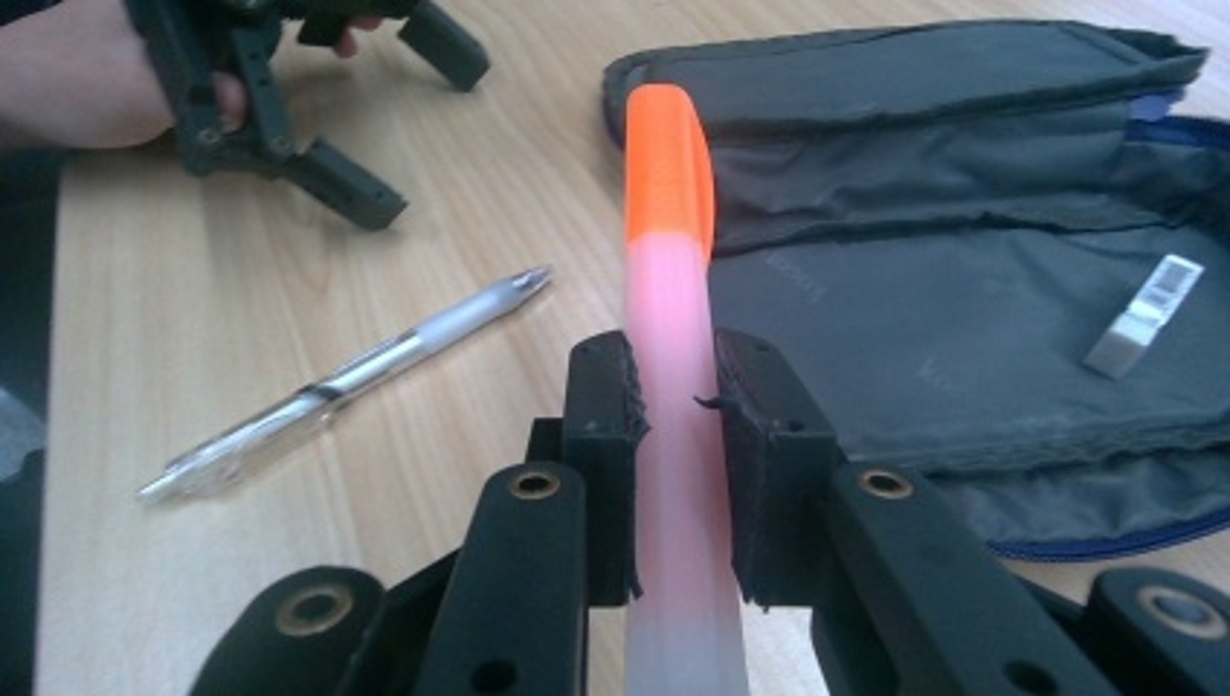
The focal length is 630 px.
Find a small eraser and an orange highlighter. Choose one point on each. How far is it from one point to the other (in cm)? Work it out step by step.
Small eraser: pixel (1124, 340), depth ≈ 18.4 cm
Orange highlighter: pixel (686, 630), depth ≈ 7.6 cm
Gap in the image plane ≈ 14.6 cm
Depth gap = 18.4 − 7.6 = 10.8 cm
Distance = √(gap in the image plane² + depth gap²) = √(14.6² + 10.8²) = 18.2 cm
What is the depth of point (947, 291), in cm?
21.7
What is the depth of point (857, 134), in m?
0.230
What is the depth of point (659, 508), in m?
0.084
